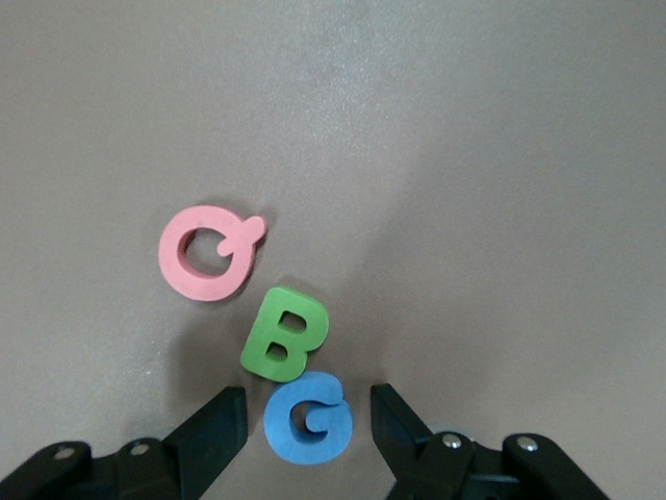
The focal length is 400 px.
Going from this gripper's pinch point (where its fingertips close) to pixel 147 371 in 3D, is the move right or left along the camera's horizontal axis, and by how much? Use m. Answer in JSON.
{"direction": "left", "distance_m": 0.058}

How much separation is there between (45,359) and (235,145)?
0.105m

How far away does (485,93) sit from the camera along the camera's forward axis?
0.463 feet

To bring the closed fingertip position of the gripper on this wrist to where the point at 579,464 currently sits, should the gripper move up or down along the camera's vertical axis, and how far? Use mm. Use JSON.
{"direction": "down", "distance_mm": 20}

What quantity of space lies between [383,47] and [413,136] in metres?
0.033

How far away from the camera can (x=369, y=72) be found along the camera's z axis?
14.1 centimetres

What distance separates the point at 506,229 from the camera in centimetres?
14.4

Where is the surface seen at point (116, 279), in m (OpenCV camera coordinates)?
(-0.079, 0.010, 0.145)

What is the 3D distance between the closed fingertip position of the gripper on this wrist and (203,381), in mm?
43

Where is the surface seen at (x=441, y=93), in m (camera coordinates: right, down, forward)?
(0.037, -0.056, 0.141)

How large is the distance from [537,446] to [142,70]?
0.170m

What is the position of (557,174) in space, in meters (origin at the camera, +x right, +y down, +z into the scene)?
(0.079, -0.028, 0.143)

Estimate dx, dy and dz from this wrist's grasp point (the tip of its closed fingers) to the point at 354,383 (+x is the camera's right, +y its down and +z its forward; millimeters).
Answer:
(18, -11, -17)

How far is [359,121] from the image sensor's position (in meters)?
0.142

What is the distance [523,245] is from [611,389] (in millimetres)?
63

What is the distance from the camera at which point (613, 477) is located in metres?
0.150

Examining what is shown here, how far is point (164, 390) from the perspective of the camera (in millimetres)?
147

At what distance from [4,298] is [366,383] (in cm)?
13.6

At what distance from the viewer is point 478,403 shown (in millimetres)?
147

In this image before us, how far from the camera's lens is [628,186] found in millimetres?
143

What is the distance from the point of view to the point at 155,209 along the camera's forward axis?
143 mm
